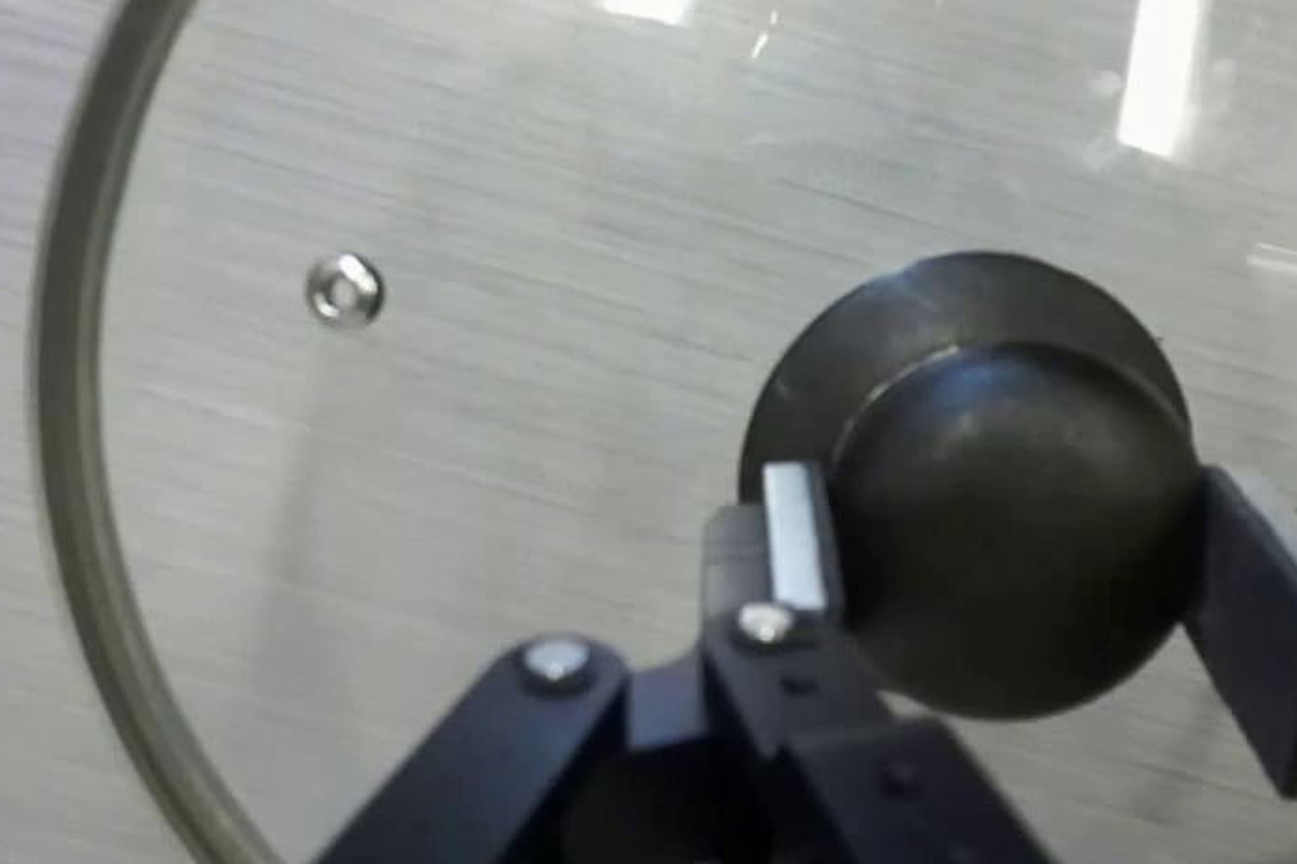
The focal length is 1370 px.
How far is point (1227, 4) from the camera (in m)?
0.264
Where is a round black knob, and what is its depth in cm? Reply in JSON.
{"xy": [1016, 534], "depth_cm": 15.5}
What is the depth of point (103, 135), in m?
0.192
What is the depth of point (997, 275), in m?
0.169
